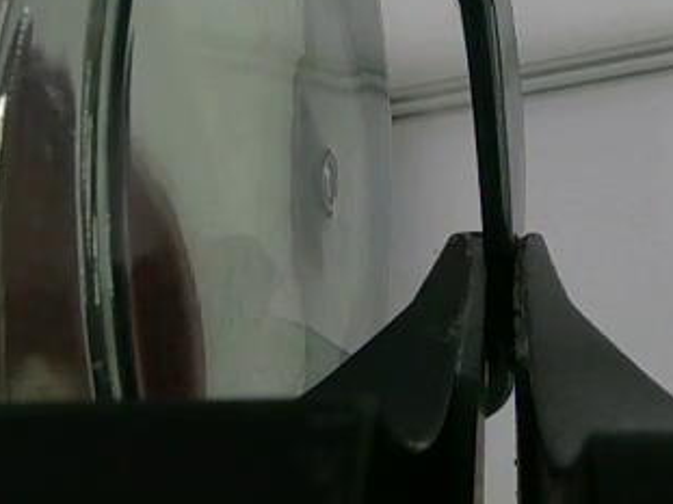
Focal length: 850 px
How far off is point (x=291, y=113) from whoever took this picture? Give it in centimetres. 18.6
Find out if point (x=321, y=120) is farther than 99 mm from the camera yes
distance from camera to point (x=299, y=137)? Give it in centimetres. 19.2
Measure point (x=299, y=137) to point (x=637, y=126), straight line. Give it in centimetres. 74.6
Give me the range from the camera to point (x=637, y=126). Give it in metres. 0.854
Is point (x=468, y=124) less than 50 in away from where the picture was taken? yes
